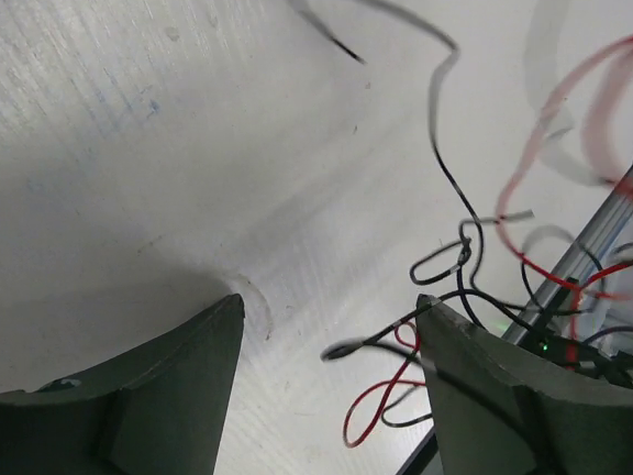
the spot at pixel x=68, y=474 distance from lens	0.058 metres
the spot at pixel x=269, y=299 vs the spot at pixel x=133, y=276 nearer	the spot at pixel x=133, y=276
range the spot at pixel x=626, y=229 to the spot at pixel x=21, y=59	0.679 metres
